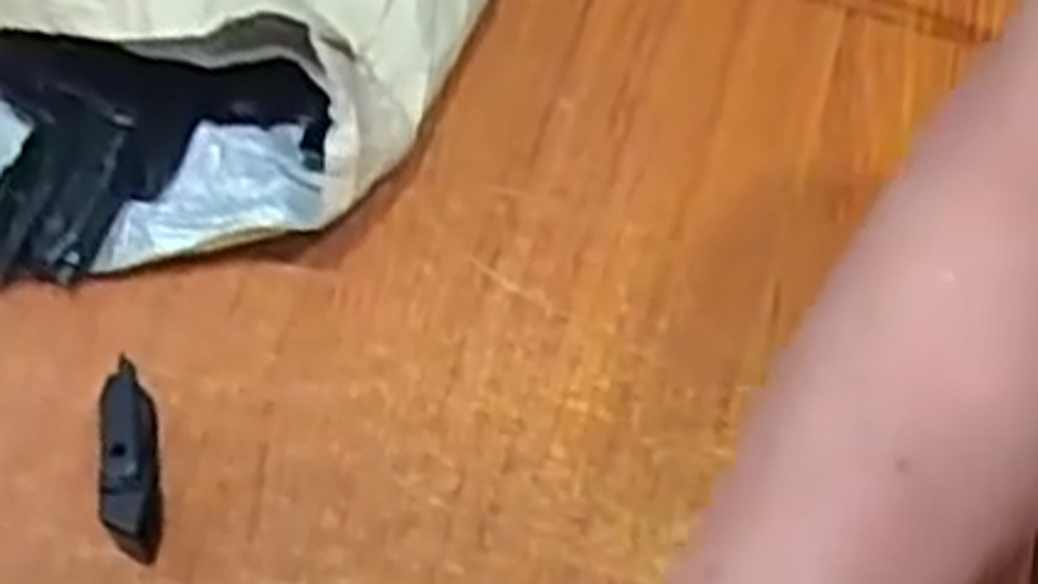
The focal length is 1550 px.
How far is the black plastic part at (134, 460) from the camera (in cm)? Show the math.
Edge pixels: (128, 358), (128, 555)
Real size ≈ 6.2 cm
Apparent size = 555 - 358 = 197 px
Distance from the camera = focal length · real size / apparent size = 1550 · 6.2 / 197 = 48.8 cm
